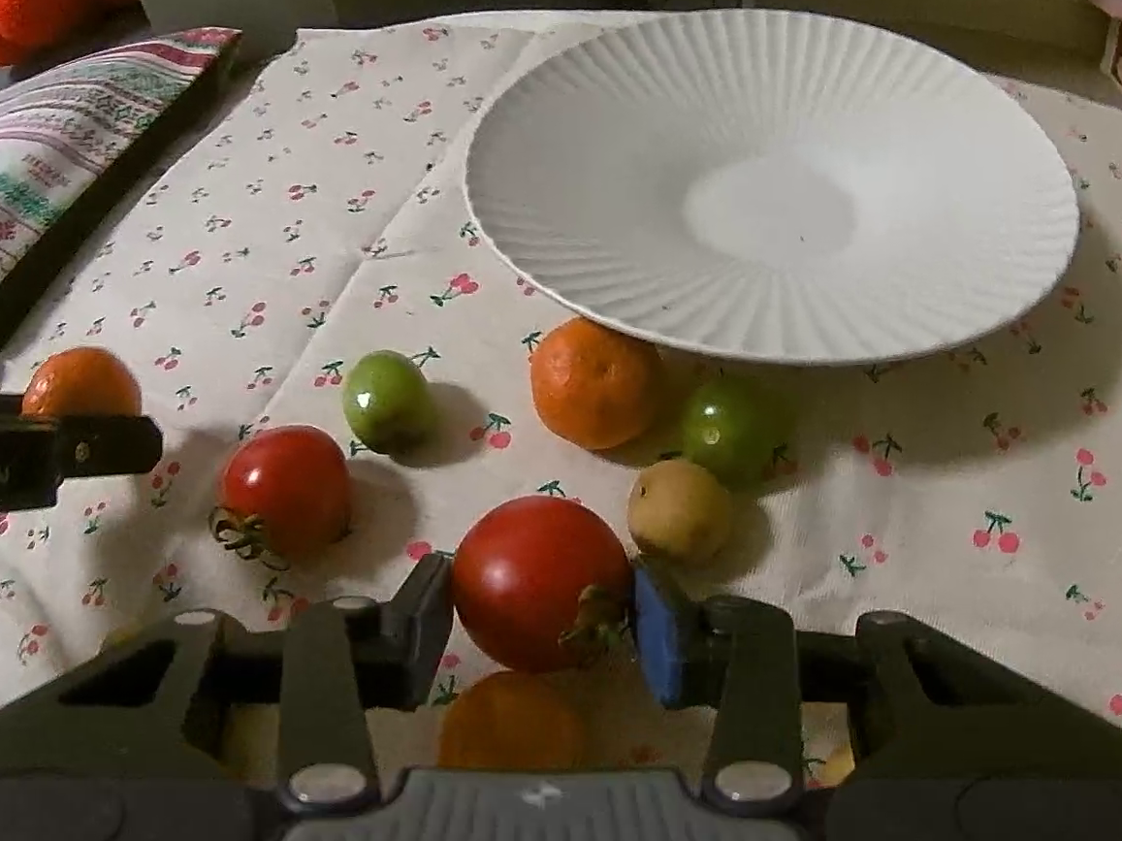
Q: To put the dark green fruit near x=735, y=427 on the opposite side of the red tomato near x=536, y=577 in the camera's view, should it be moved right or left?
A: left
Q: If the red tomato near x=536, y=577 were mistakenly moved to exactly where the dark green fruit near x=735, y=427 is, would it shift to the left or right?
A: right
